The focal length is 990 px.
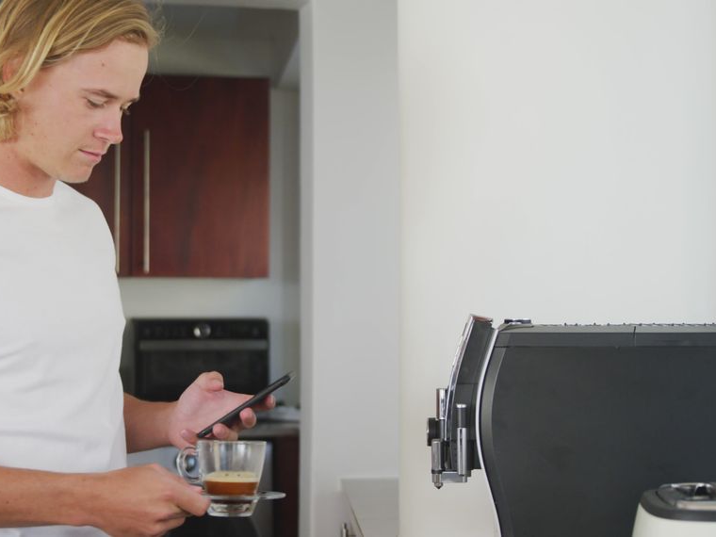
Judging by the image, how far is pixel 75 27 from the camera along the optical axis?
127cm

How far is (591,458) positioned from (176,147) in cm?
327

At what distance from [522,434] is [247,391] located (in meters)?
3.16

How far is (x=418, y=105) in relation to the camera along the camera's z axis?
147cm

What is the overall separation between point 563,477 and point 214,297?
3516 mm

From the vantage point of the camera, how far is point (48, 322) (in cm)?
126

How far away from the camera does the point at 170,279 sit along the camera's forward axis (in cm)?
449

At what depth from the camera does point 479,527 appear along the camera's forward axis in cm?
144

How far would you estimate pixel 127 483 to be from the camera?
1.13 metres

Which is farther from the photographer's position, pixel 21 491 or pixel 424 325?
pixel 424 325

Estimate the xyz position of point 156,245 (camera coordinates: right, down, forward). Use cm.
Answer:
(-85, -10, 414)

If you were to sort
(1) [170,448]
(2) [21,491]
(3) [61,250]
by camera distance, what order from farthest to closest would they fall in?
(1) [170,448], (3) [61,250], (2) [21,491]

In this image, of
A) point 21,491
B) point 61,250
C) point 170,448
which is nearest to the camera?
point 21,491

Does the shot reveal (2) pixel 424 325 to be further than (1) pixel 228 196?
No

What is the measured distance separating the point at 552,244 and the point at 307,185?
1.69m

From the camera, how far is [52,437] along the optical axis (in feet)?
4.19

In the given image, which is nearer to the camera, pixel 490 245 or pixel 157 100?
pixel 490 245

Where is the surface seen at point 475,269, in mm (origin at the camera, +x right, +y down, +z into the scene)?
(169, 2, 1446)

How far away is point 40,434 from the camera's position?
1263 mm

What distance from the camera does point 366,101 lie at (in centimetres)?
301

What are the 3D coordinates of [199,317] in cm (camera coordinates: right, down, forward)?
(-71, 22, 443)

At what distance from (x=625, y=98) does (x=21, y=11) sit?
2.78 ft

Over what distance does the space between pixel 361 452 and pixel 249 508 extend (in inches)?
66.8
